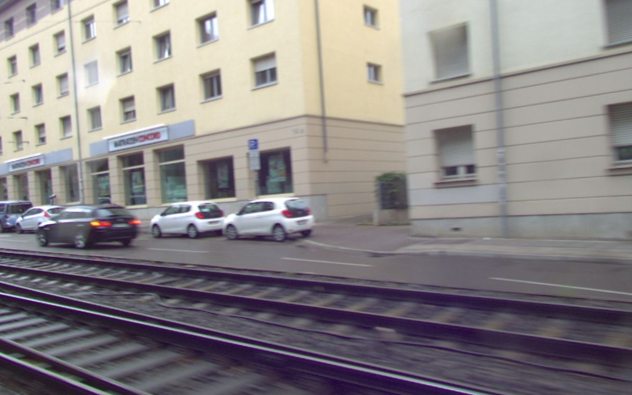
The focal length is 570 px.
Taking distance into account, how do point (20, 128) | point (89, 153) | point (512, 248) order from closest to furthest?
point (512, 248), point (89, 153), point (20, 128)

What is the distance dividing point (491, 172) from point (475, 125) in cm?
139

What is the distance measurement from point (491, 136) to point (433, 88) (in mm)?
2309

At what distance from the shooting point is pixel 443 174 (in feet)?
57.7

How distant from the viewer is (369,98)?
28.3 metres

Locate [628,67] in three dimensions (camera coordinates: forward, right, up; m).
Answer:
(13.89, 7.56, 3.04)

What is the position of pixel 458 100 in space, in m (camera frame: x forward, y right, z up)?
(16.71, 4.16, 2.76)

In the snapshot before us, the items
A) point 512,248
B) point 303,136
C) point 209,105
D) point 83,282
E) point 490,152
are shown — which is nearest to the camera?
point 83,282

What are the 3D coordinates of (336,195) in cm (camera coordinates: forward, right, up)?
(2572, 90, 6)

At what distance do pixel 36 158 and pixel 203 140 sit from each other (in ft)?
59.0

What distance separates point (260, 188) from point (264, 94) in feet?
14.4

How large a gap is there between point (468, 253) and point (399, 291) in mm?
6186

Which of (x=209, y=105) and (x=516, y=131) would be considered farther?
(x=209, y=105)

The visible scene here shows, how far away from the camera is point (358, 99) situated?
27.5 meters

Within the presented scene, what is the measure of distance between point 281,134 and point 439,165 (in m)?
9.57

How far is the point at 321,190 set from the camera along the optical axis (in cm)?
2497

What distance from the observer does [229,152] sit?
1081 inches

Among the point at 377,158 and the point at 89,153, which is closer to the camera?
the point at 377,158

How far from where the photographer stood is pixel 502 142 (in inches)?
624

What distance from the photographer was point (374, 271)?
11.3 meters

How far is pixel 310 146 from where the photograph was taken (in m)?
24.5

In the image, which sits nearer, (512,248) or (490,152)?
(512,248)

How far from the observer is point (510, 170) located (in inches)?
622
